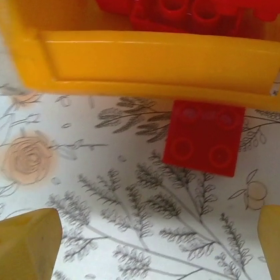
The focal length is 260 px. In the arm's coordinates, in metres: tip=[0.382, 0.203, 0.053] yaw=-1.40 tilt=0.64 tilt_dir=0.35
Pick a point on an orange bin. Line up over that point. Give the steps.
Orange bin: at (161, 63)
Where the gripper would land: (169, 205)
Error right in the picture ≈ 0.003 m
Error up in the picture ≈ 0.057 m
Picture right, in the arm's axes = (cos(yaw), sin(yaw)) = (cos(-1.40), sin(-1.40)) = (0.170, -0.985)
Picture up, in the arm's axes = (-sin(yaw), cos(yaw)) = (0.985, 0.170)
Move = error right × picture right + error up × picture up = 0.003 × (0.170, -0.985) + 0.057 × (0.985, 0.170) = (0.057, 0.007) m
Target = tip + move = (0.382, 0.203) + (0.057, 0.007) = (0.439, 0.210) m
Distance to move = √(0.057² + 0.007²) = 0.057 m
Already lined up (within 0.02 m)? 0.057 ≥ 0.02, so no
